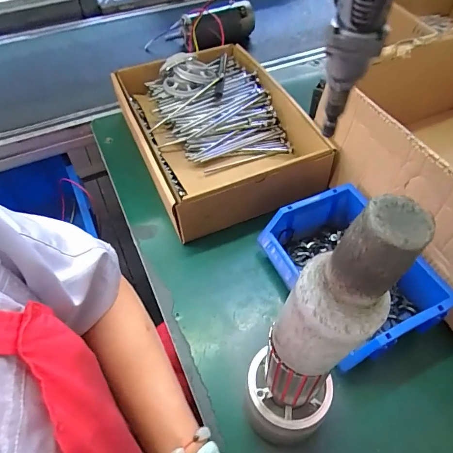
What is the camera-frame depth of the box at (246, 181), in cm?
65.4
